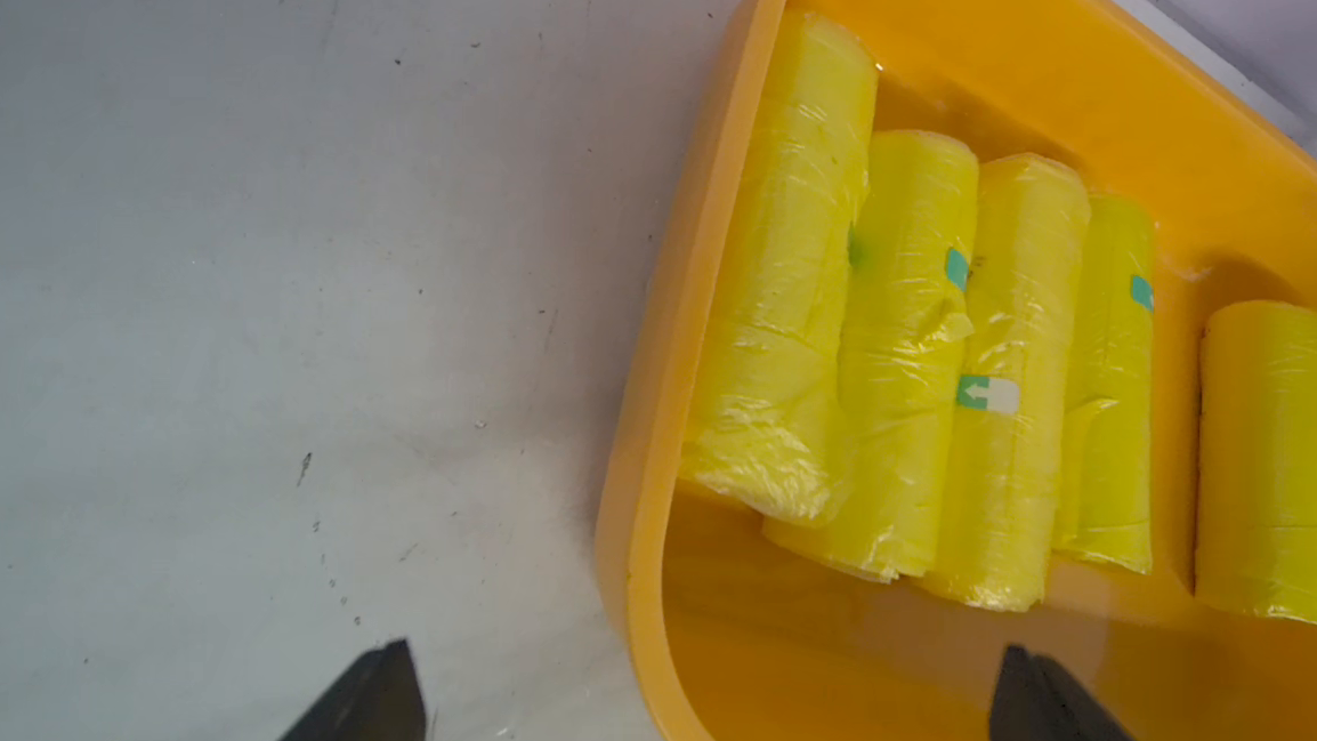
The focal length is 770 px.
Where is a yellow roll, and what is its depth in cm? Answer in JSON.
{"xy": [1268, 476], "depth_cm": 32.6}
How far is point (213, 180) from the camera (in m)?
0.194
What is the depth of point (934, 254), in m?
0.238
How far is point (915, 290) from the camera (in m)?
0.233
